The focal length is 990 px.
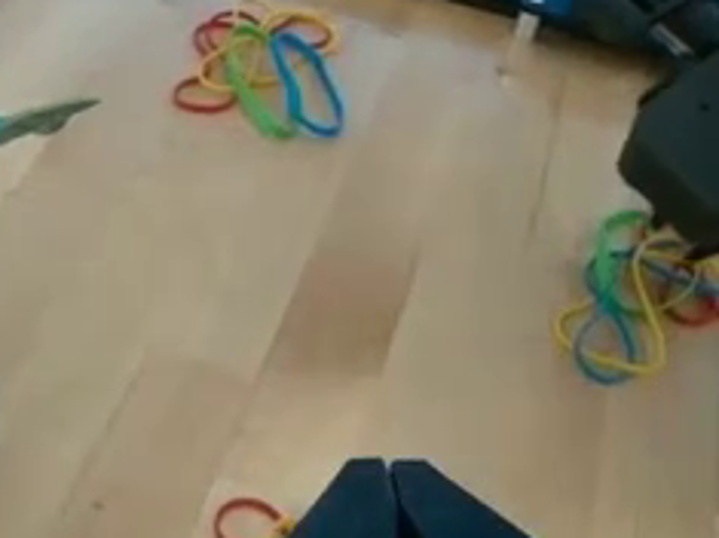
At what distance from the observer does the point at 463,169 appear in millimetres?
515

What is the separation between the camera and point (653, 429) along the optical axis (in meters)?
0.42

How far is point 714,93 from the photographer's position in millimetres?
349

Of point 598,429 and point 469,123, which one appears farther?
point 469,123

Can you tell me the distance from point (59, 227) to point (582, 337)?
240mm

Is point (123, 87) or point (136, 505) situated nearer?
point (136, 505)

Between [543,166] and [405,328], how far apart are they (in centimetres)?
14.2

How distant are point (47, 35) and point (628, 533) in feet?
1.27

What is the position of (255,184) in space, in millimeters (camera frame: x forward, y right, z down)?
(483, -52, -40)

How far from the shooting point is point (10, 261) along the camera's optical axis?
423 millimetres

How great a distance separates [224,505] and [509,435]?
12.1 centimetres

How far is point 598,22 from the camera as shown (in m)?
0.41

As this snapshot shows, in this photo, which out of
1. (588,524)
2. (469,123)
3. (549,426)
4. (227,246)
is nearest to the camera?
(588,524)

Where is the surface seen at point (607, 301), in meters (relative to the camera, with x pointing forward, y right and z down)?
(0.467, 0.112, 0.015)

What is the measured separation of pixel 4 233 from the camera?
1.424 feet

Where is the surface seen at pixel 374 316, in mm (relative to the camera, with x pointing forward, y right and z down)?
(438, 6, 21)

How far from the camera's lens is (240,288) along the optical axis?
1.427 feet

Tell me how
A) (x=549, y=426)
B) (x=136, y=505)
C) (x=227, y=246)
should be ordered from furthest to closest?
(x=227, y=246) > (x=549, y=426) > (x=136, y=505)

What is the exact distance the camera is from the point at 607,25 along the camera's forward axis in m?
0.41

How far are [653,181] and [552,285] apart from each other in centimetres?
12.6

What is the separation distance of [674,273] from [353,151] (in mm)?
166

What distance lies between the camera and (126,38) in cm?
54.6

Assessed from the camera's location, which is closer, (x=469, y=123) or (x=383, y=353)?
(x=383, y=353)
